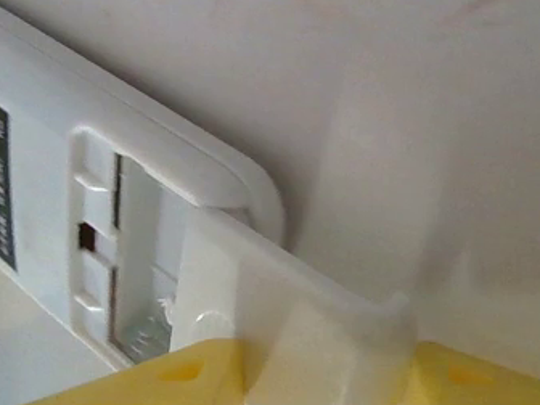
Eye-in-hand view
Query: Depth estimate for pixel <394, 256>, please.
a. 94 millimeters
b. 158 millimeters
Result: a. 94 millimeters
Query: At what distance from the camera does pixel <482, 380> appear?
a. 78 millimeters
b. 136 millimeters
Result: a. 78 millimeters
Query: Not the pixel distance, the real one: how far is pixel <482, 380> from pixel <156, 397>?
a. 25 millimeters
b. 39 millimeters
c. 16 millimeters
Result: b. 39 millimeters
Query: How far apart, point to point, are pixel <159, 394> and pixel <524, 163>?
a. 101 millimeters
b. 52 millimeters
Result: b. 52 millimeters
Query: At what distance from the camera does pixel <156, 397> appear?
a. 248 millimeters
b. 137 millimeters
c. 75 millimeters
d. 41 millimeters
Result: c. 75 millimeters
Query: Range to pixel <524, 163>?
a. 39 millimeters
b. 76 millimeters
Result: b. 76 millimeters
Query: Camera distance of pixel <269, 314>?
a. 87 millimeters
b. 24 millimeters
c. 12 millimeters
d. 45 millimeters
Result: a. 87 millimeters
